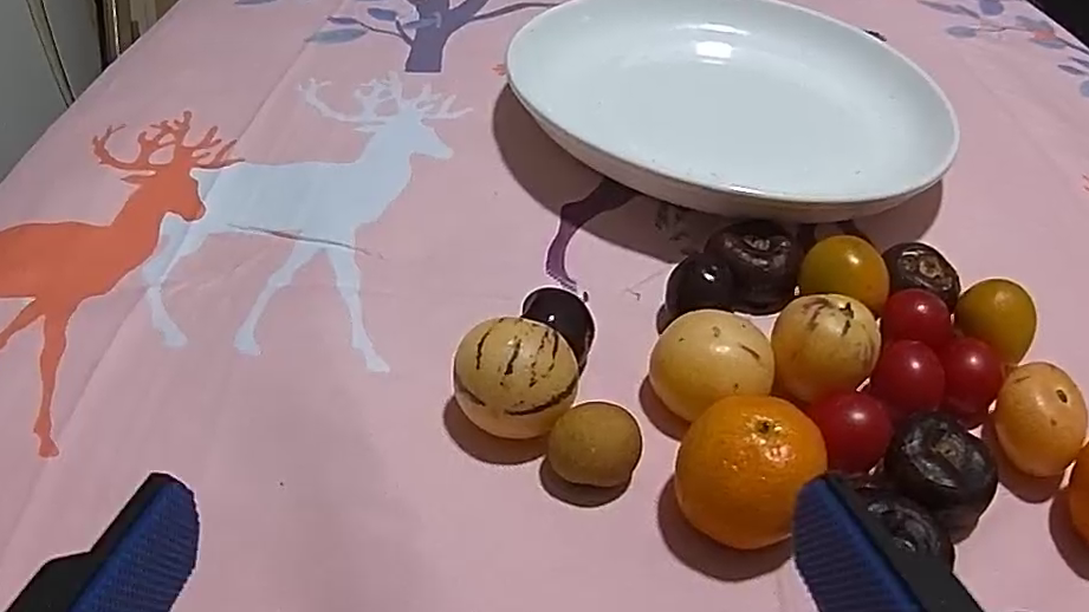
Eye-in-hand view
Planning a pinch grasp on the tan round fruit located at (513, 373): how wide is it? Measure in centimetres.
4.0 centimetres or so.
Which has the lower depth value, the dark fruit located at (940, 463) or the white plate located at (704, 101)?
It looks like the dark fruit is nearer.
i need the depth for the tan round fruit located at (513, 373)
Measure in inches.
I'd estimate 8.8 inches.
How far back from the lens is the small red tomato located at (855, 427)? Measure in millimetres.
It's roughly 210 millimetres from the lens.
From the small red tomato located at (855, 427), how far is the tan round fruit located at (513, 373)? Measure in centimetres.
~11.2 centimetres
